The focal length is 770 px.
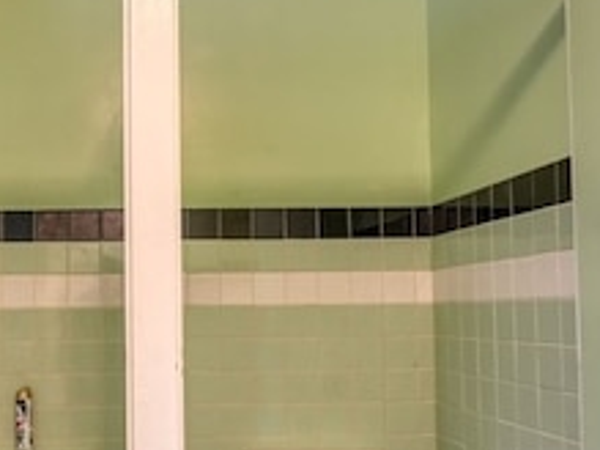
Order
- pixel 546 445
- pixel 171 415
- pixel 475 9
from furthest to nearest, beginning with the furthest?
1. pixel 475 9
2. pixel 546 445
3. pixel 171 415

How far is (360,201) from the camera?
2.56 meters

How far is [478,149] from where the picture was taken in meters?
2.24

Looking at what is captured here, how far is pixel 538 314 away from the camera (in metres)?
1.90

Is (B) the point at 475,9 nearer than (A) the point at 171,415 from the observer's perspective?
No

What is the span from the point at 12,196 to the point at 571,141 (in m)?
1.58

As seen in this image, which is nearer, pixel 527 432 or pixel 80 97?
pixel 527 432

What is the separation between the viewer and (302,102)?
2.56 m

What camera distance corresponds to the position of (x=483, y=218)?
2188 millimetres

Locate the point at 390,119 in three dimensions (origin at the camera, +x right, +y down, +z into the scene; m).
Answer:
(0.27, -0.33, 2.61)

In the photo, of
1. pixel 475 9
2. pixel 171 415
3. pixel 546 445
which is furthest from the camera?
pixel 475 9

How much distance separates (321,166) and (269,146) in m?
0.18

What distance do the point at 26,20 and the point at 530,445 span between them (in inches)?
74.8

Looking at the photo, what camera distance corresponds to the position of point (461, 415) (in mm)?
2320

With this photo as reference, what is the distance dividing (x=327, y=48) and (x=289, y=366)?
40.6 inches

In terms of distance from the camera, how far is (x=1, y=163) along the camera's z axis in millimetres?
2329

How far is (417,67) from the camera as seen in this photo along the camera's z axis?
2.65 meters

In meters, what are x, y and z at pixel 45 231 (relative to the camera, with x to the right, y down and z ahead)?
(-0.81, 0.02, 2.32)

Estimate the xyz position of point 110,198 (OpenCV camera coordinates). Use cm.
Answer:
(-61, -8, 238)

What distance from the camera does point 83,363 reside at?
2.30 metres

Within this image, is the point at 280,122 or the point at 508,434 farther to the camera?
the point at 280,122

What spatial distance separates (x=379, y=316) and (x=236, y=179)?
24.7 inches

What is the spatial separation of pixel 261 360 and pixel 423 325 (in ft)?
1.72
